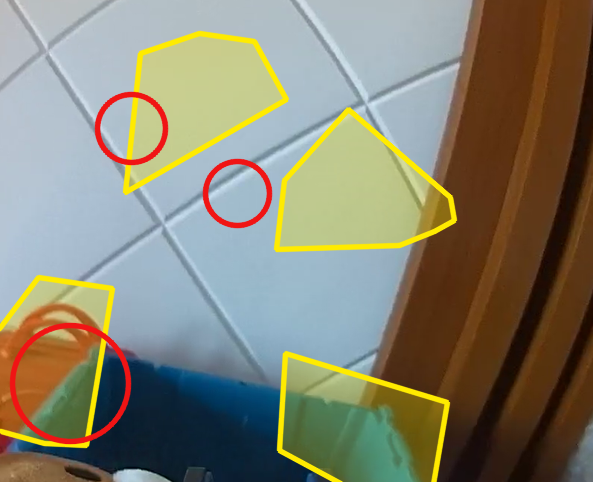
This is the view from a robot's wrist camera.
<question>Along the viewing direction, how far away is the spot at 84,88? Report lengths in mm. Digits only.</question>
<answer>747</answer>
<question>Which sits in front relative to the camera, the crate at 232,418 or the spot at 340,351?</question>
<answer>crate at 232,418</answer>
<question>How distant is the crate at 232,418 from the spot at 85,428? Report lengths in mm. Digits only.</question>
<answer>196</answer>
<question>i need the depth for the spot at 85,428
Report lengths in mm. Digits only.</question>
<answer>460</answer>
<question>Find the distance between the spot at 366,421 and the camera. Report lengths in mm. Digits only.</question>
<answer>579</answer>
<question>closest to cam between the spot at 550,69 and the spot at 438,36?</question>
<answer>spot at 550,69</answer>
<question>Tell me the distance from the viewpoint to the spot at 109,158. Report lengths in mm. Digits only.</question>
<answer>770</answer>
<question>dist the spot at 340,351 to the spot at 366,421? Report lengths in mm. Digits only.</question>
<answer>284</answer>
